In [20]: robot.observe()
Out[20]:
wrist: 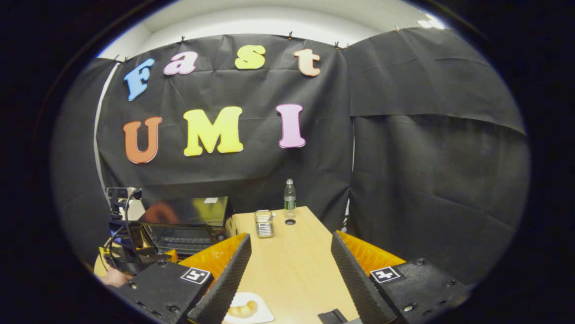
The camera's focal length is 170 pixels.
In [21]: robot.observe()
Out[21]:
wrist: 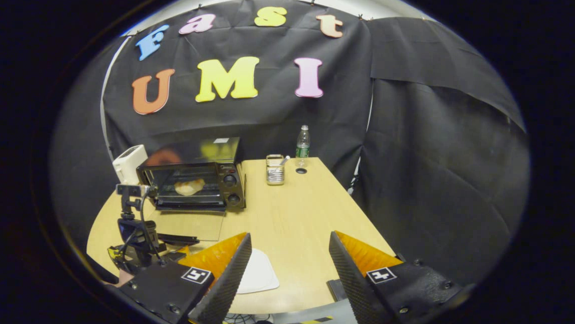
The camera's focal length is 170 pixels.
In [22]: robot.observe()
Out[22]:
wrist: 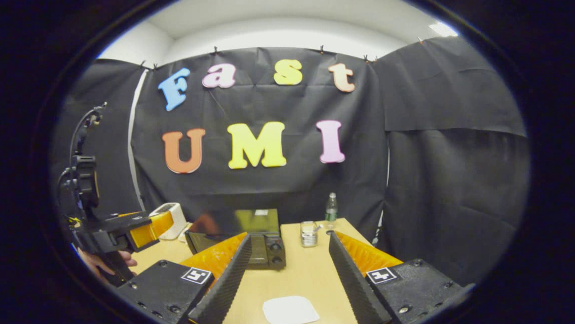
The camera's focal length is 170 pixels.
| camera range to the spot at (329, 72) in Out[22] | 1035 mm |
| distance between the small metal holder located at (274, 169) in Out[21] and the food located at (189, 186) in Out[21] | 329 mm |
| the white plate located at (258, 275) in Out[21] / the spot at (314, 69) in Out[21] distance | 1093 mm |
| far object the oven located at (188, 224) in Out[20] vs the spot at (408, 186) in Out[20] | the spot at (408, 186) in Out[20] |
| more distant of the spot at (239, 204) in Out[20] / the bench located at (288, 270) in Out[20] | the spot at (239, 204) in Out[20] |
